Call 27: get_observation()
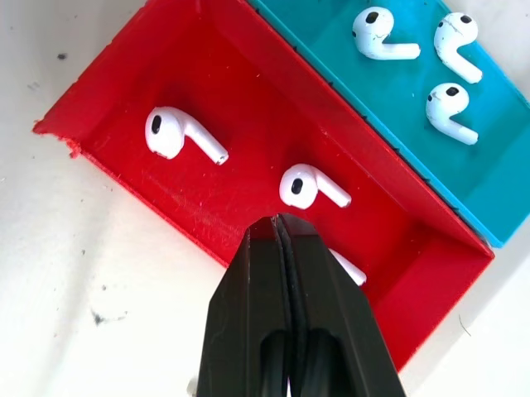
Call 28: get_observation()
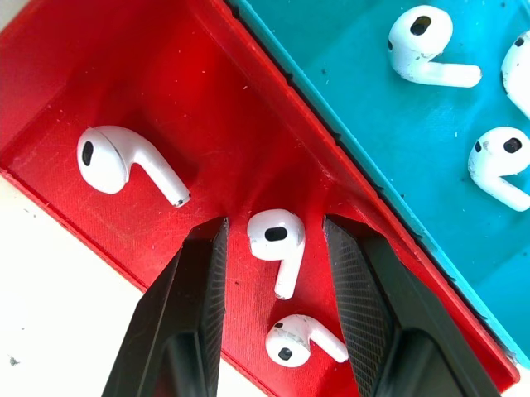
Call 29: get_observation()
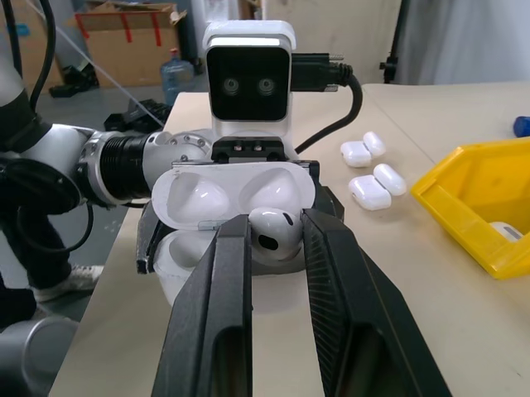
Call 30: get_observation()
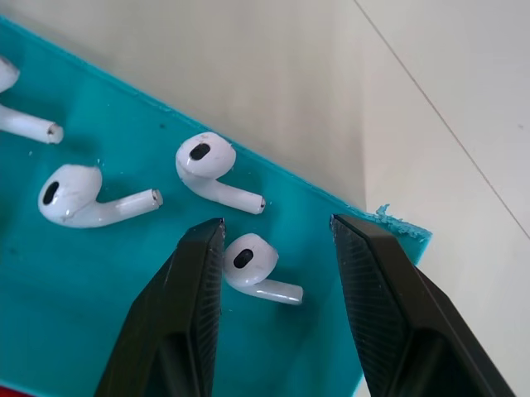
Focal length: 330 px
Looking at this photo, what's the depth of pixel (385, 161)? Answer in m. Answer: 0.133
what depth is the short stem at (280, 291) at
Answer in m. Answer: 0.110
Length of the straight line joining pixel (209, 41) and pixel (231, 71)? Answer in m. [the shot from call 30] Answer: 0.013
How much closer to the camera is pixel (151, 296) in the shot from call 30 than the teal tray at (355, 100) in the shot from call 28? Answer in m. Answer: 0.044
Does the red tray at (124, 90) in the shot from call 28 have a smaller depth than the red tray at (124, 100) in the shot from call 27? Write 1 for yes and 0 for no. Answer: 1
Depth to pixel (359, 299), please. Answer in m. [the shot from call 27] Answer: 0.065
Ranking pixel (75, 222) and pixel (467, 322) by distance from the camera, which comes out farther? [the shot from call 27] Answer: pixel (467, 322)
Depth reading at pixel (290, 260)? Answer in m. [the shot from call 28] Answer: 0.114
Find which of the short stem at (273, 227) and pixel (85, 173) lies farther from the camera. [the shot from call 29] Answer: pixel (85, 173)
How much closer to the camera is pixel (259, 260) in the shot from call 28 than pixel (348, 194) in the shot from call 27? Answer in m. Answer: 0.041
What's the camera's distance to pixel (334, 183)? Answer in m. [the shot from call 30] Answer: 0.129
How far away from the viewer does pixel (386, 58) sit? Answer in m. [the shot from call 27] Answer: 0.157
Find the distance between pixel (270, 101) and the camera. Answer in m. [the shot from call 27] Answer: 0.151
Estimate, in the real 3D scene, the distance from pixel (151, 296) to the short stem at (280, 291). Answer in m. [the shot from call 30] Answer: 0.055
